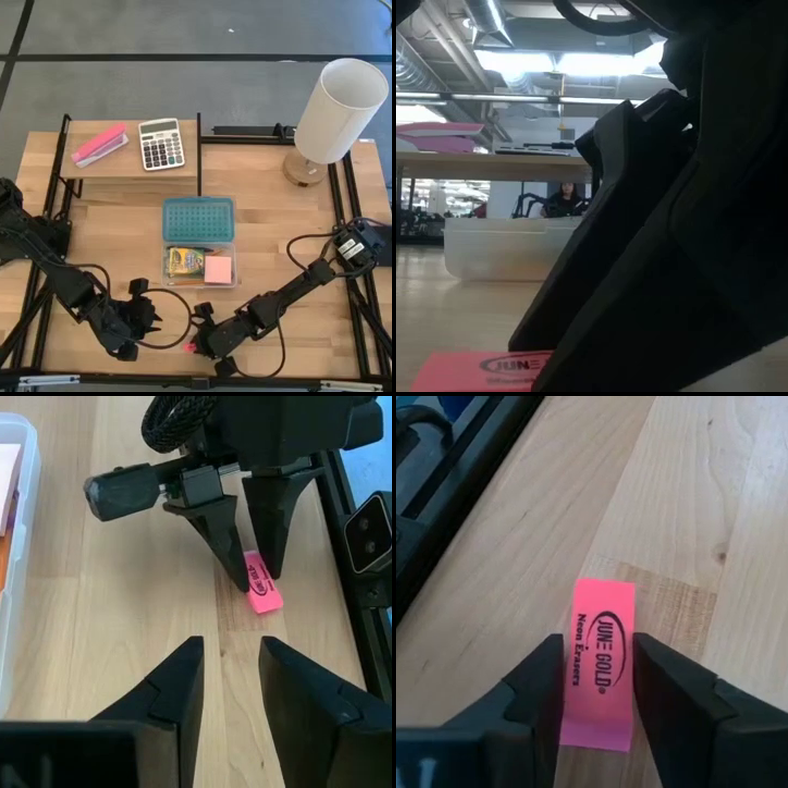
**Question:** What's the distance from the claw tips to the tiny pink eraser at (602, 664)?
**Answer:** The separation between the fingertips and the tiny pink eraser at (602, 664) measures 8mm.

